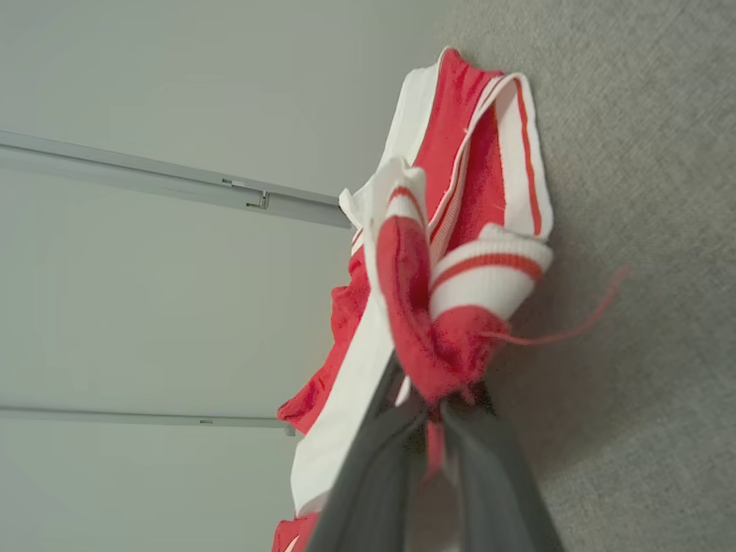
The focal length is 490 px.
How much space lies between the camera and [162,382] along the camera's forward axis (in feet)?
3.927

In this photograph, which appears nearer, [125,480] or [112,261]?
[112,261]

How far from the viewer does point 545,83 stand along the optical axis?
170mm

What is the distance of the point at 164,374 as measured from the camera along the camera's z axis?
1173 mm

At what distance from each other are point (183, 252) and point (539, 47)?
0.825 metres

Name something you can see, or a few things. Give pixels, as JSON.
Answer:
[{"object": "loose red thread", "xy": [526, 341]}]

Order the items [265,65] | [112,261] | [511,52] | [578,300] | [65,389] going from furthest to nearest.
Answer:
[65,389]
[112,261]
[265,65]
[511,52]
[578,300]

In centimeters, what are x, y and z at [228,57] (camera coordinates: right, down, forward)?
(-17.4, -27.4, 64.3)

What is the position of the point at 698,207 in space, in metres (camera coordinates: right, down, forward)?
(0.078, -0.016, 0.108)

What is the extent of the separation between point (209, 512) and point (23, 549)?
0.384m

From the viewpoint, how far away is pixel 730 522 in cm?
9.5

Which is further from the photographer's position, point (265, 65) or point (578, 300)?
point (265, 65)

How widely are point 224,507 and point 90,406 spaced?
0.414m

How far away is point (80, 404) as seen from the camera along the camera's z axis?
4.027 ft

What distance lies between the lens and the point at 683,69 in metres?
0.116

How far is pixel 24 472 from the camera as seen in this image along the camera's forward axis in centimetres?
114.2

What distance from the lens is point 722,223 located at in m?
0.102

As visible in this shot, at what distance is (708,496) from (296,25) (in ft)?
2.103
